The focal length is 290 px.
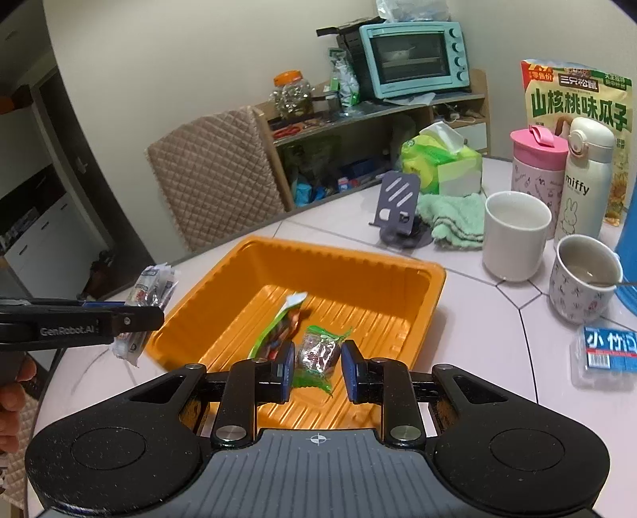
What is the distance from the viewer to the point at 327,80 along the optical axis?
110.4 cm

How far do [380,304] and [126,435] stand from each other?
303 millimetres

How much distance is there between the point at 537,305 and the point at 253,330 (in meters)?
0.353

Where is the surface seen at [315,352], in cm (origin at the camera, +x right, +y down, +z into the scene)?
(-0.1, 3.7, 13.9)

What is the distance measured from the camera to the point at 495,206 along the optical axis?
0.312m

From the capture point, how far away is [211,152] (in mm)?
980

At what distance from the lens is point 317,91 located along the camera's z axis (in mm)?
1083

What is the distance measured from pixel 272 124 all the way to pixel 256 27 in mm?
482

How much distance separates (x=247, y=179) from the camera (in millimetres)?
1061

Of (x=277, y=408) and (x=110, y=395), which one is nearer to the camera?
(x=277, y=408)

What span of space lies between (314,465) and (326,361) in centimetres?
9.0

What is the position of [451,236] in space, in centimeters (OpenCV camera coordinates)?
(18.1, -5.3, 37.6)

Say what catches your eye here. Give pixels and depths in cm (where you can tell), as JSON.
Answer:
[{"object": "white mug", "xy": [516, 235], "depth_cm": 26.5}, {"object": "packet", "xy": [149, 295], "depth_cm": 21.0}, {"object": "phone stand", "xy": [398, 207], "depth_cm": 39.1}, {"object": "pink tumbler", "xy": [538, 159], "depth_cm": 28.3}, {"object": "white flask", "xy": [585, 175]}, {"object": "patterned cup", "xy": [583, 279]}]

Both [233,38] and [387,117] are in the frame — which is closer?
[233,38]

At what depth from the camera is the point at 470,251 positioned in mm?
373

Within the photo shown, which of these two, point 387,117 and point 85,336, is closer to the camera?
point 85,336

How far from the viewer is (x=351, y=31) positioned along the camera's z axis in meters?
0.813

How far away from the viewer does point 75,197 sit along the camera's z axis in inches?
87.03
